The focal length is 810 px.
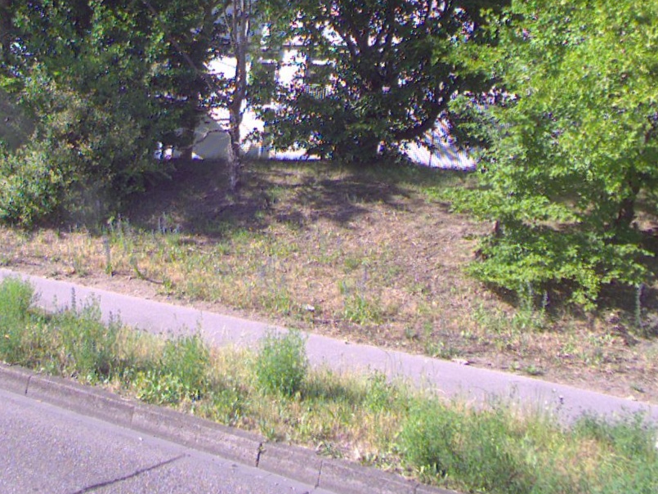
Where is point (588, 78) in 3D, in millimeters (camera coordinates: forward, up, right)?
(9664, 1824, 2847)

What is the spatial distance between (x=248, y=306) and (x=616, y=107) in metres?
4.71

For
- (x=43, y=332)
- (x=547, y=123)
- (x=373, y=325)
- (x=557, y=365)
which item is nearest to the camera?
(x=43, y=332)

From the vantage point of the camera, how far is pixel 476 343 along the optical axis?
9.53 meters

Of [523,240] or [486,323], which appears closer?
[486,323]

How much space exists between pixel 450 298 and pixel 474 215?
1.29 metres

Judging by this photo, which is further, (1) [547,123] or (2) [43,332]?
(1) [547,123]

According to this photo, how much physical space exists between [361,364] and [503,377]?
1.49 metres

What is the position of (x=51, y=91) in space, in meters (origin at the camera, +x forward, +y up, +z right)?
(13.86, 2.71, -4.97)

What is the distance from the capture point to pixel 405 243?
12.4 metres

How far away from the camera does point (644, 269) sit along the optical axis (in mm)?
9999

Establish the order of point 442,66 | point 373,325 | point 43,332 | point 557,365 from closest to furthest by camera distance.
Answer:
1. point 43,332
2. point 557,365
3. point 373,325
4. point 442,66

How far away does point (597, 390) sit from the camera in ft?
28.4

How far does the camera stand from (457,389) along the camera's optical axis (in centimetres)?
768

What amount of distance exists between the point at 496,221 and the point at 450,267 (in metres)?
0.84

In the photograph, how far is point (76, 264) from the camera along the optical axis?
11205mm

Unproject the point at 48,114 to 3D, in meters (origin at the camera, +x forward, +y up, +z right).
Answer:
(13.70, 2.28, -4.96)

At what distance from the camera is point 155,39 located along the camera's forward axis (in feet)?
50.0

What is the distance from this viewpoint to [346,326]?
991 centimetres

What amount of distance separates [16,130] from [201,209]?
4005 millimetres

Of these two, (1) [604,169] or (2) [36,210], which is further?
(2) [36,210]

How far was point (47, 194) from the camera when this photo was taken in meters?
13.2

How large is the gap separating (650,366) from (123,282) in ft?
21.0
